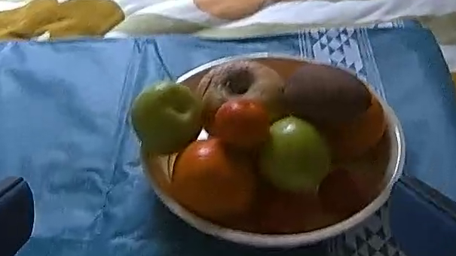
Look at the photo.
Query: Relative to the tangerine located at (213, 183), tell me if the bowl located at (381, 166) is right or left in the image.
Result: right
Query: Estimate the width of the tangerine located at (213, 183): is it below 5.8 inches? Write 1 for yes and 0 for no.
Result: 1
